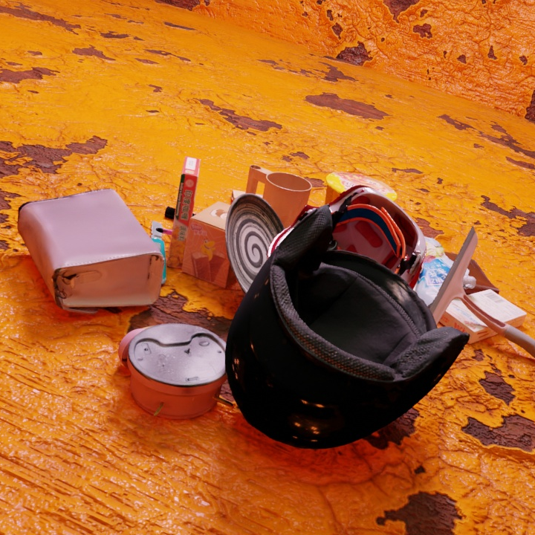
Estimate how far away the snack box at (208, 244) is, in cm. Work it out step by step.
Edges: (217, 201), (208, 282)
Physical span across the line of sight: about 12.7 cm
Apparent span = sqrt((217 - 208)^2 + (282 - 201)^2) = 81 px
Focal length: about 680 px
Depth = focal length * physical span / apparent span = 680 * 12.7 / 81 = 106.6 cm
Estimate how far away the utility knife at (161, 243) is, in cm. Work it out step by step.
Edges: (155, 220), (162, 284)
Physical span across the line of sight: about 10.1 cm
Apparent span = sqrt((162 - 155)^2 + (284 - 220)^2) = 64 px
Depth = focal length * physical span / apparent span = 680 * 10.1 / 64 = 107.3 cm
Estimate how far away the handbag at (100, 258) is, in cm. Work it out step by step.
Edges: (27, 248), (159, 248)
Physical span across the line of sight: about 18.2 cm
Apparent span = 159 - 27 = 132 px
Depth = focal length * physical span / apparent span = 680 * 18.2 / 132 = 93.8 cm
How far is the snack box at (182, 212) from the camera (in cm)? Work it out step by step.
Edges: (192, 157), (174, 267)
Physical span across the line of sight: about 17.2 cm
Apparent span = sqrt((192 - 174)^2 + (267 - 157)^2) = 111 px
Depth = focal length * physical span / apparent span = 680 * 17.2 / 111 = 105.4 cm
